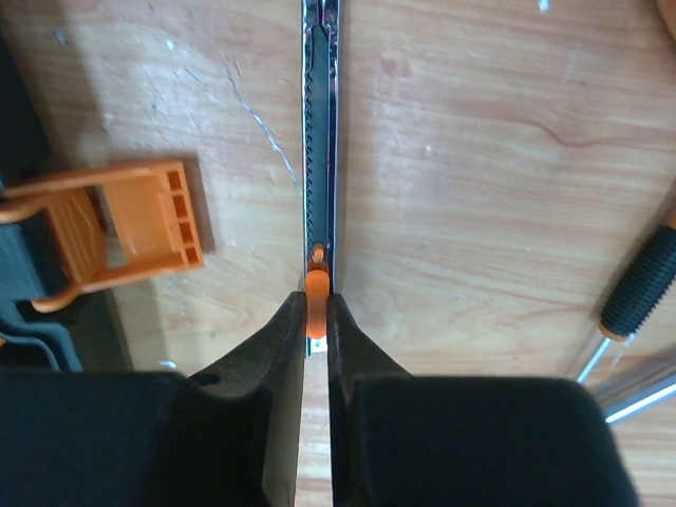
[request] Depth of the spot at pixel (580, 64) from the viewer? (Unit: mm)
[reply] 119 millimeters
[request] What is the distance between the camera and the spot at pixel (411, 421)? (Unit: mm)
[reply] 32 millimeters
[request] need distance the spot at pixel (411, 421) to the spot at pixel (474, 224)
(Unit: mm)
[reply] 120 millimeters
[request] What's the distance from my viewpoint to the spot at pixel (136, 125)? (Unit: mm)
[reply] 124 millimeters
[request] How far back from the lens is the spot at pixel (151, 150)? (Unit: mm)
[reply] 127 millimeters
[request] what depth is the spot at pixel (310, 220) at
(Unit: mm)
[reply] 137 millimeters
